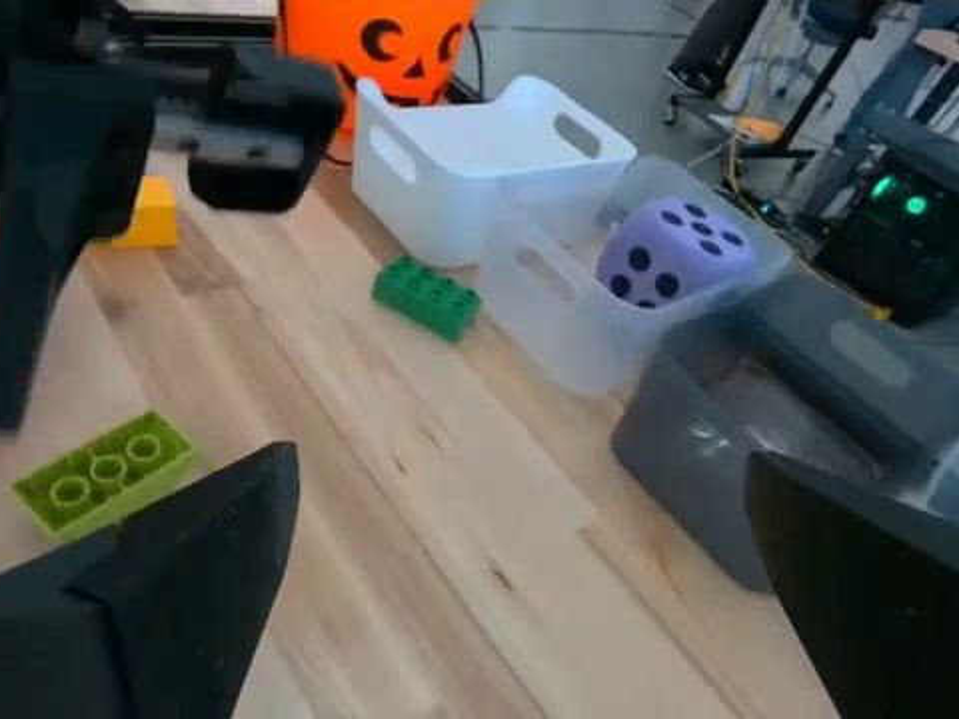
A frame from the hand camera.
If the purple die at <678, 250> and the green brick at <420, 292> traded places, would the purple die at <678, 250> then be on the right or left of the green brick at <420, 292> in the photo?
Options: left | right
left
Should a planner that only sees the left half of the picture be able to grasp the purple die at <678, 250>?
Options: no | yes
no
